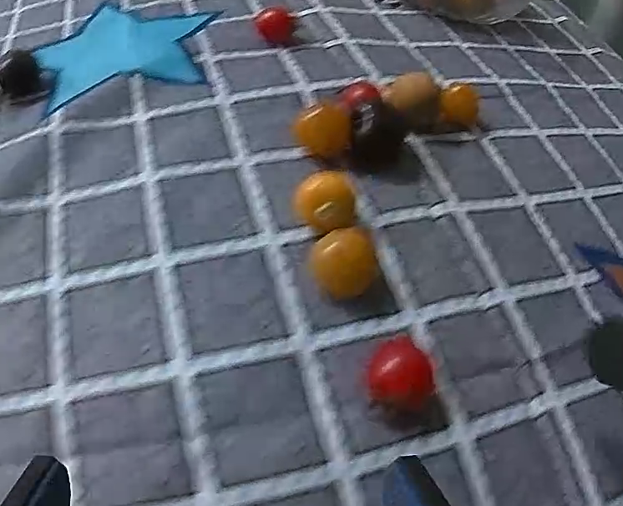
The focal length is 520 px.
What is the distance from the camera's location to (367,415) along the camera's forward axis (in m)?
0.149

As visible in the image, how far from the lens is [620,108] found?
0.288 meters

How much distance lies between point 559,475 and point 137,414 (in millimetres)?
136

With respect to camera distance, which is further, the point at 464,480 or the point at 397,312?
the point at 397,312

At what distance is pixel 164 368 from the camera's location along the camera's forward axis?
15.0 centimetres

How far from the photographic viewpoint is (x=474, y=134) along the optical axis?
0.240 meters

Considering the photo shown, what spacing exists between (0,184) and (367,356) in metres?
0.165

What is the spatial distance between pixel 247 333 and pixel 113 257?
0.057 m

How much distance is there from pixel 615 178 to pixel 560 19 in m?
0.192

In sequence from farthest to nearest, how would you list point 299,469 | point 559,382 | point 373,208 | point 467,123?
1. point 467,123
2. point 373,208
3. point 559,382
4. point 299,469

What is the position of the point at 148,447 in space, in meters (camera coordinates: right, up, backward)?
(-0.046, -0.055, -0.135)

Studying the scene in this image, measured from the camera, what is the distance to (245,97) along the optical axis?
237 millimetres

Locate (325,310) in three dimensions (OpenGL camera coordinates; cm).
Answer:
(0.5, -1.9, -17.0)

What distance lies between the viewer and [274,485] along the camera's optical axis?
5.22 inches

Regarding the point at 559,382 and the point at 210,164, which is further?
the point at 210,164

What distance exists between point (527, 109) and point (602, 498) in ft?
0.663

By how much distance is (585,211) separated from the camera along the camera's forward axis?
0.219 m

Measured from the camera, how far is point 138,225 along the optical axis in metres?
0.184

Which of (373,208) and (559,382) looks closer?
(559,382)

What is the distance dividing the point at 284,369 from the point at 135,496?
59mm

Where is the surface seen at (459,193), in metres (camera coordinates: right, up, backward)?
(0.063, 0.026, -0.212)

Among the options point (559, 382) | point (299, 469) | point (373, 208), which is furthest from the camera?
point (373, 208)

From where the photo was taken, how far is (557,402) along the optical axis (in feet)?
0.518
